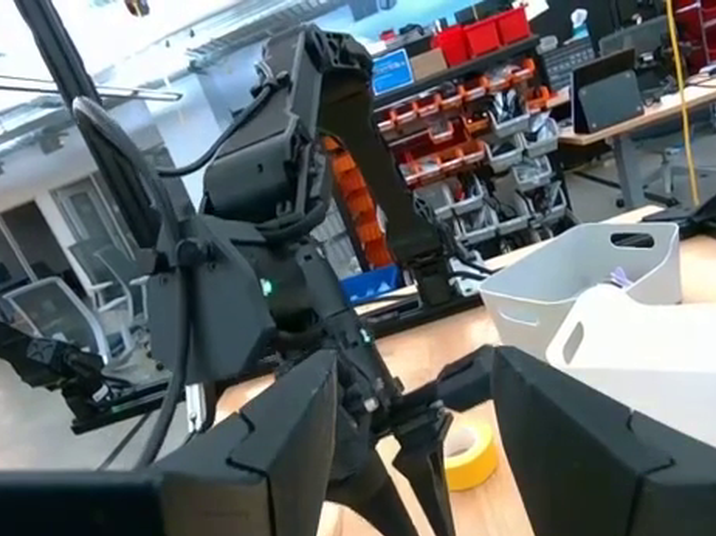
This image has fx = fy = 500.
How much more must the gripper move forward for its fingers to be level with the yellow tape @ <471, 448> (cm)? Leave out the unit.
23.9
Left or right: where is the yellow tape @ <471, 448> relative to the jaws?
right
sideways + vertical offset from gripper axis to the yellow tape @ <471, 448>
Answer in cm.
7.7 right, then 21.6 down
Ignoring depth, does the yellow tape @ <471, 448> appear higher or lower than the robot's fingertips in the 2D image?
lower
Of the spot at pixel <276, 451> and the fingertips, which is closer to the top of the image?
the fingertips
